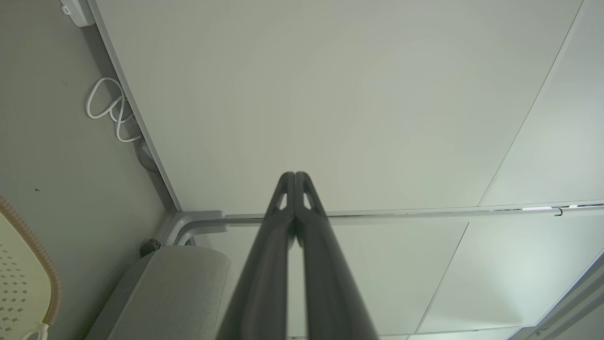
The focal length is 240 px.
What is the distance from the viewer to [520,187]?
33.66 inches

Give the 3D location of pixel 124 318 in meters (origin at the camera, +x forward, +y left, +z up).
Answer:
(0.544, 0.422, -0.356)

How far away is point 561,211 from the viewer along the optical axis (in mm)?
904

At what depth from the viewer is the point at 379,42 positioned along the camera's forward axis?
0.580m

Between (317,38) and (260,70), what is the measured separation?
0.167 m

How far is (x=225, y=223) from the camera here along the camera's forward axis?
0.927m

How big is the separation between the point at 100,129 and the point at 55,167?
0.161 meters

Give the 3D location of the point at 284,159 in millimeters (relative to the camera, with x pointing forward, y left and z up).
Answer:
(768, 56, 36)

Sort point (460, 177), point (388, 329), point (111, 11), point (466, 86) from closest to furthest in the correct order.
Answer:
1. point (111, 11)
2. point (466, 86)
3. point (460, 177)
4. point (388, 329)

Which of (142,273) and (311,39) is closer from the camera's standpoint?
(311,39)

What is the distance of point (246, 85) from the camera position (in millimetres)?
634

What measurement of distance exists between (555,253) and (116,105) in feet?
6.192

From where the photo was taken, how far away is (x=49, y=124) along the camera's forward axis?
479 millimetres

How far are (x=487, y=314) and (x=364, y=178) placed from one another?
1.330 meters

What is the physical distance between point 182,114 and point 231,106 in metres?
0.151

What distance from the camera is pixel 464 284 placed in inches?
46.32

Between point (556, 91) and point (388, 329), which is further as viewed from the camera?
point (388, 329)

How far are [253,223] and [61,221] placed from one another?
1.834 feet

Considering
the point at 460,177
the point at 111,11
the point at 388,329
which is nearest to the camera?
the point at 111,11

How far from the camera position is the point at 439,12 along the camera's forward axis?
0.543 meters

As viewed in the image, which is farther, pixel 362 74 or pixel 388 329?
pixel 388 329

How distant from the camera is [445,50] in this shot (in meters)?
0.592

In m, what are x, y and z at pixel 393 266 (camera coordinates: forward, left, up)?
(1.090, -0.426, -0.449)
